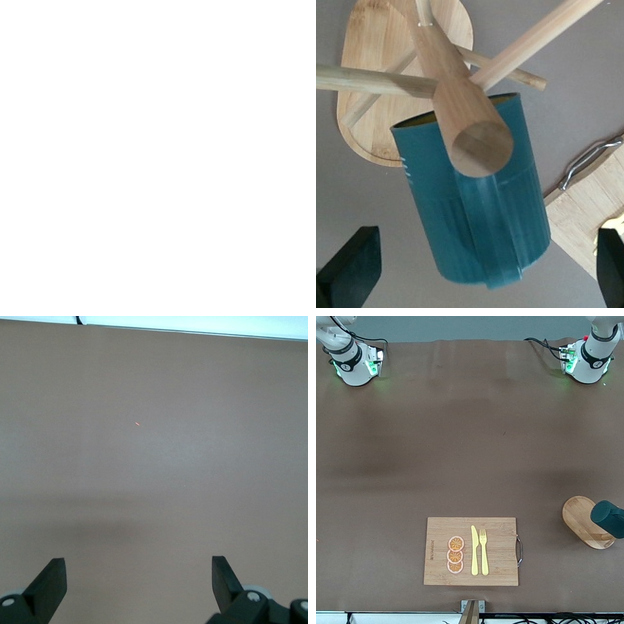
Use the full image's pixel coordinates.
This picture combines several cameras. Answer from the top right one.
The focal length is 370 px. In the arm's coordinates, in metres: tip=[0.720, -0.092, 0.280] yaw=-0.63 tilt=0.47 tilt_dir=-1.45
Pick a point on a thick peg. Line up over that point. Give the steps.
Thick peg: pixel (466, 116)
Where the gripper would land: (480, 228)
Offset right in the picture ~ -0.005 m
Offset up in the picture ~ 0.068 m
Picture right, in the arm's axes = (cos(yaw), sin(yaw)) = (cos(-0.63), sin(-0.63)) = (0.808, -0.589)
Picture up, in the arm's axes = (-sin(yaw), cos(yaw)) = (0.589, 0.808)
Move = offset right * picture right + offset up * picture up = -0.005 * (0.808, -0.589) + 0.068 * (0.589, 0.808) = (0.036, 0.058) m
New position = tip + move = (0.720, -0.092) + (0.036, 0.058) = (0.756, -0.034) m
Length of the move = sqrt(0.036**2 + 0.058**2) = 0.068 m
Lined up before moving (within 0.02 m)? 0.068 >= 0.02, so no
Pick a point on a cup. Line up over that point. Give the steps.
Cup: pixel (481, 210)
Where the gripper would land: (480, 228)
Offset right in the picture ~ 0.002 m
Offset up in the picture ~ 0.010 m
Picture right, in the arm's axes = (cos(yaw), sin(yaw)) = (cos(-0.63), sin(-0.63)) = (0.808, -0.589)
Picture up, in the arm's axes = (-sin(yaw), cos(yaw)) = (0.589, 0.808)
Move = offset right * picture right + offset up * picture up = 0.002 * (0.808, -0.589) + 0.010 * (0.589, 0.808) = (0.008, 0.007) m
New position = tip + move = (0.720, -0.092) + (0.008, 0.007) = (0.728, -0.085) m
Length of the move = sqrt(0.008**2 + 0.007**2) = 0.011 m
Lined up before moving (within 0.02 m)? 0.011 < 0.02, so yes
